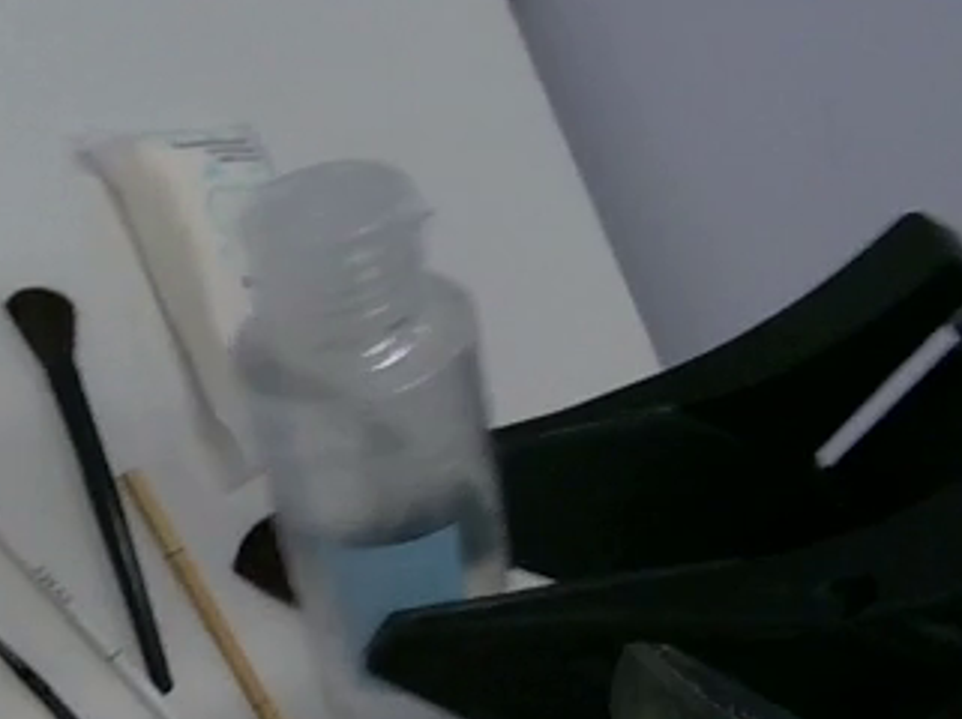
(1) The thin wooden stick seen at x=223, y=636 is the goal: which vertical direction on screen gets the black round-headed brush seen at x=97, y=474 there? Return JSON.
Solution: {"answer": "down"}
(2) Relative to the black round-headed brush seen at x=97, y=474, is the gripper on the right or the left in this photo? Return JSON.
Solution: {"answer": "right"}
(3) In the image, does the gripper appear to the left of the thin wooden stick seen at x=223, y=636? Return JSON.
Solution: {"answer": false}
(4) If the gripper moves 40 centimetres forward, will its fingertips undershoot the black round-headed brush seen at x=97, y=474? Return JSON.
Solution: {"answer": false}
